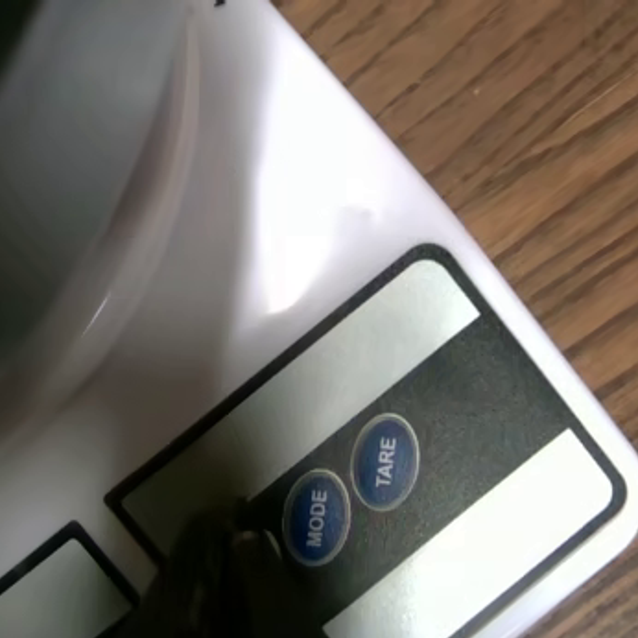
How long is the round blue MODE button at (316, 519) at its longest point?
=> ~15 mm
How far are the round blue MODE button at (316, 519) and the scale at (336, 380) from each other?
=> ~23 mm
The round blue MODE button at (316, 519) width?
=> ~10 mm
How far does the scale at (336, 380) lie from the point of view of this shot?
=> ~96 mm
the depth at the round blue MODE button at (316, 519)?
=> ~97 mm
